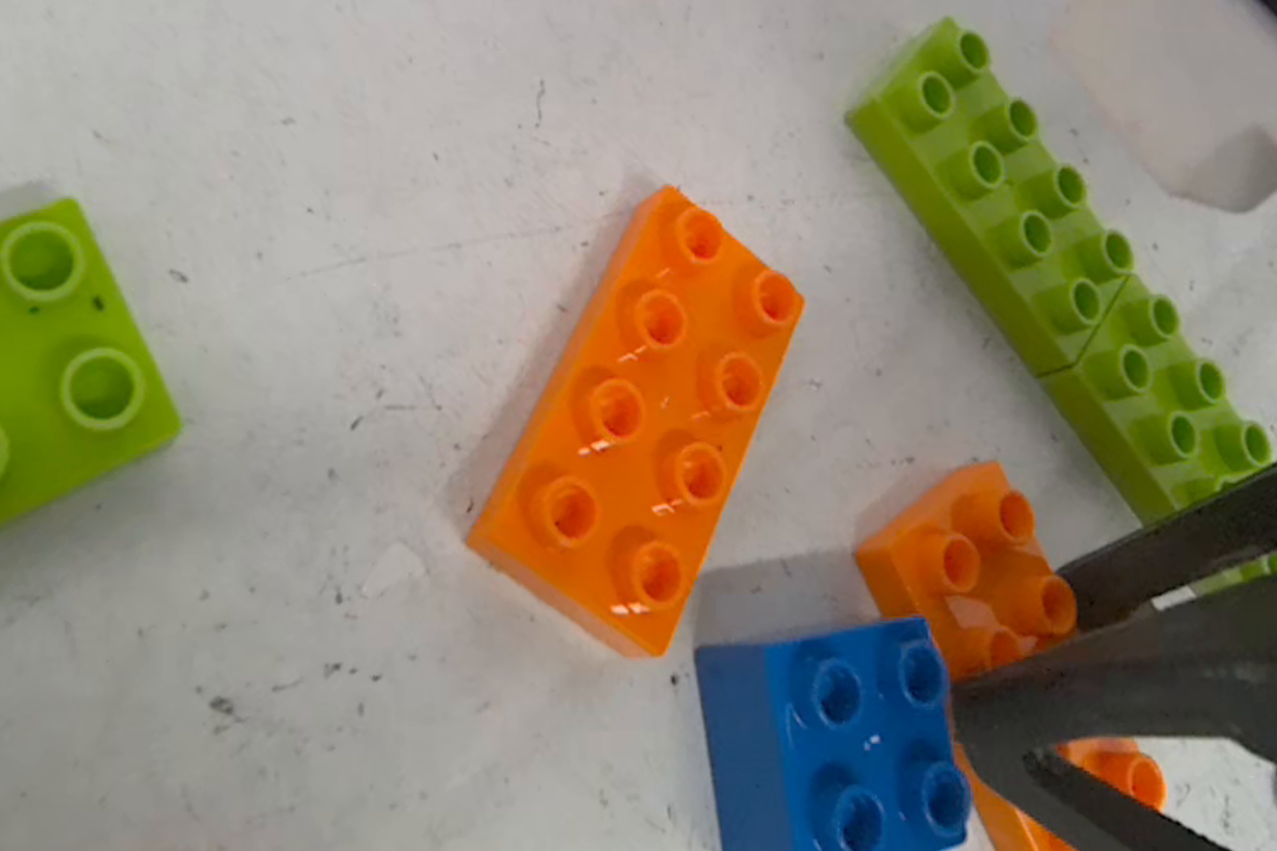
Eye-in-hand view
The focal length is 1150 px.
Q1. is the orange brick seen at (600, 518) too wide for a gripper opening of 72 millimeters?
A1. no

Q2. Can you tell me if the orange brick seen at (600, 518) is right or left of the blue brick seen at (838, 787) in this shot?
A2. left

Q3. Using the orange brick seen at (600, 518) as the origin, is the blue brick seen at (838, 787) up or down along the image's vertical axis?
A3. down

